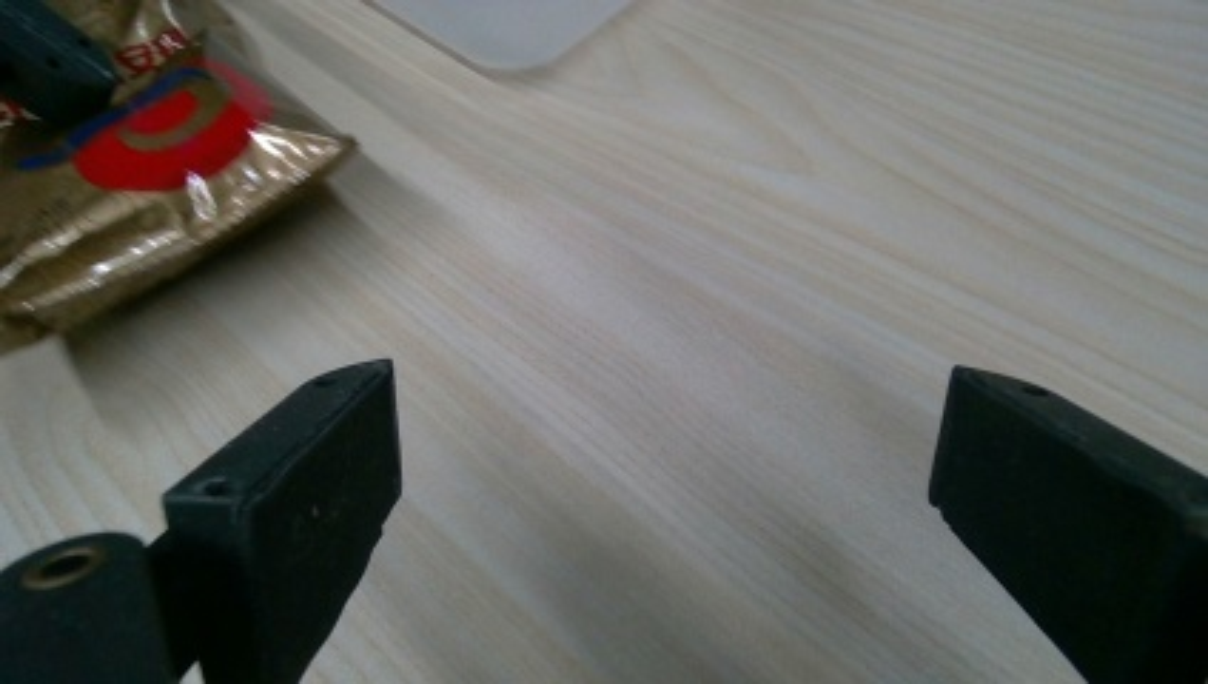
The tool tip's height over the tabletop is 2.8 cm.
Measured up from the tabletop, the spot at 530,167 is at 0.0 cm.
